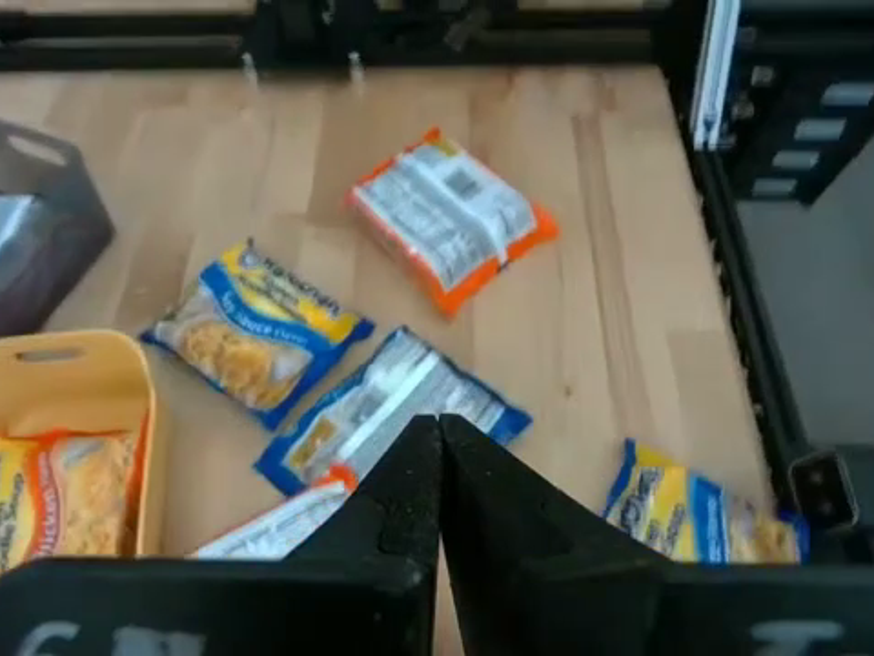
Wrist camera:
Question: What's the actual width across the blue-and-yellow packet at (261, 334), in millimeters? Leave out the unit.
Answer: 121

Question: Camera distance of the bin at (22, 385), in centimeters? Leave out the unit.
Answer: 39.2

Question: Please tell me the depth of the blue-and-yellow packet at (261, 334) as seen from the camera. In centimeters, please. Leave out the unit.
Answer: 42.1

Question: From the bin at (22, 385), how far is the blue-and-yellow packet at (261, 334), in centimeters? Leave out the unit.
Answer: 16.1

